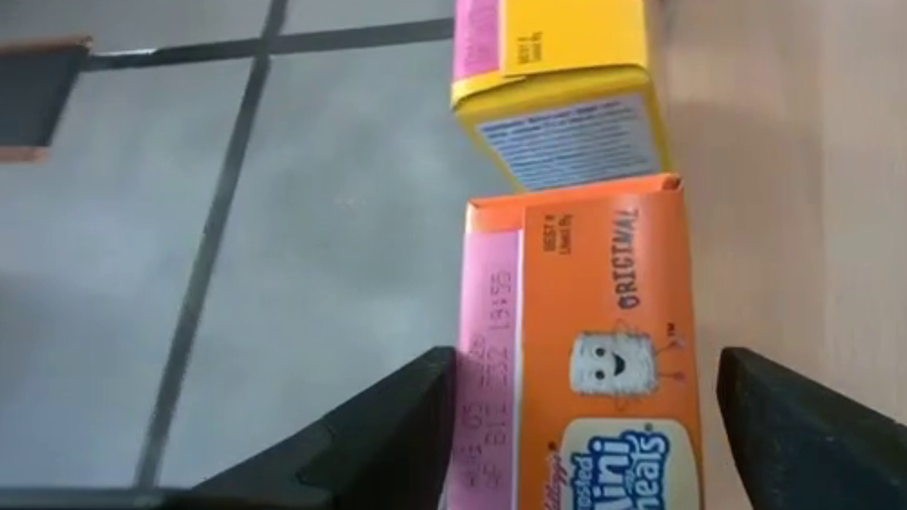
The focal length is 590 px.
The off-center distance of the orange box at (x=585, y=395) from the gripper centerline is 0.4cm to the left.
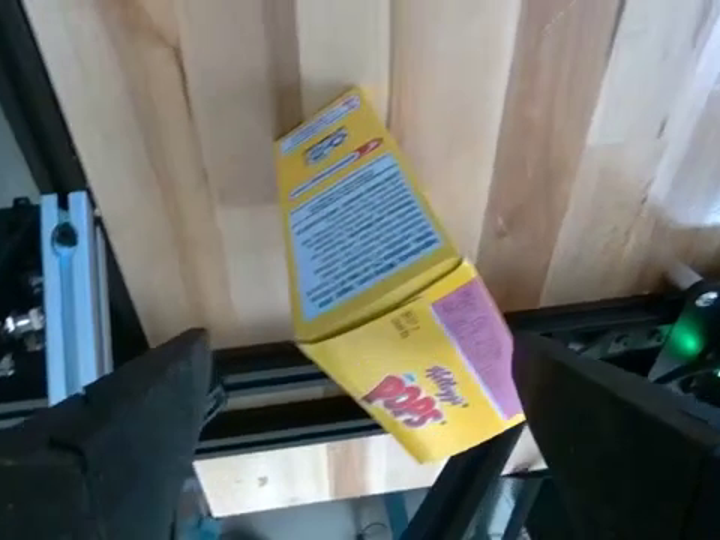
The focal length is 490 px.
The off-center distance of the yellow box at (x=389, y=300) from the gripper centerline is 0.5cm to the right.
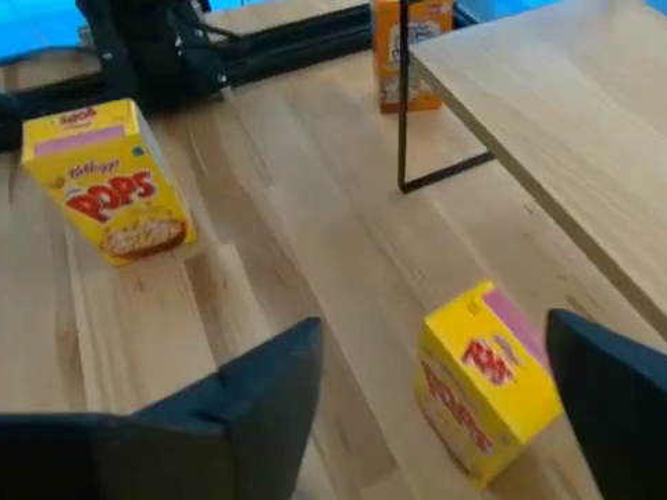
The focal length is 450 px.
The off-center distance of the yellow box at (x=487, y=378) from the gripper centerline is 3.1cm to the right.
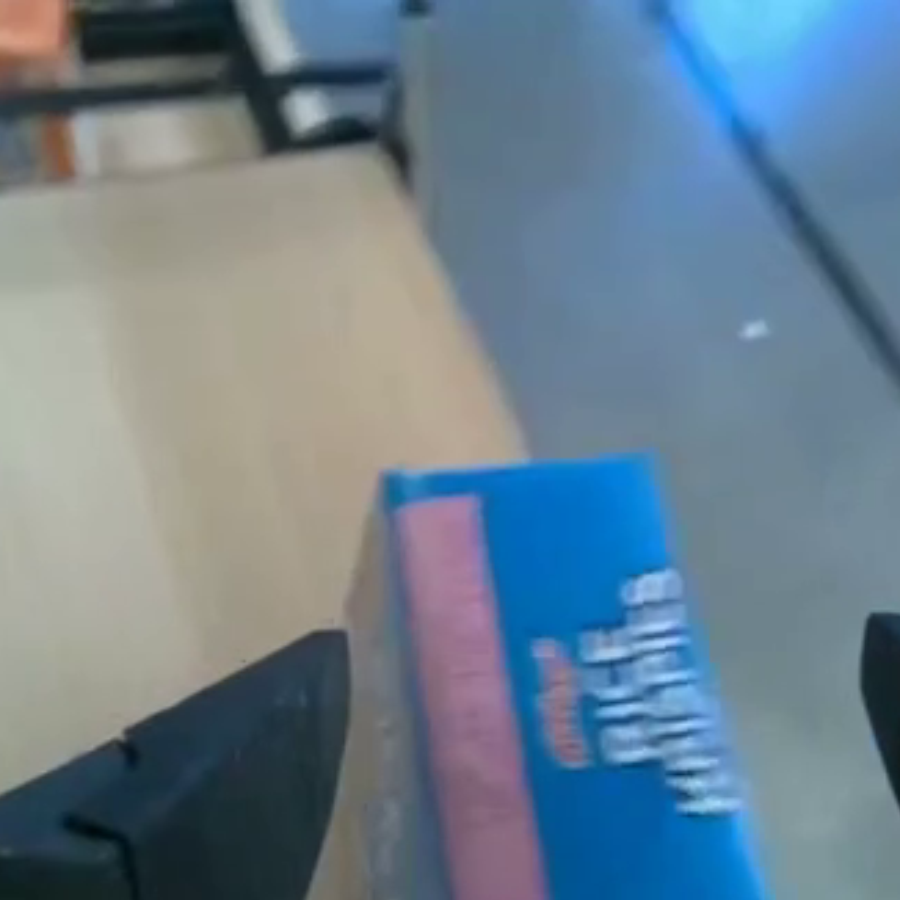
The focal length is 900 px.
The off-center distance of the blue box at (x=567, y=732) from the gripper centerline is 0.5cm to the left.
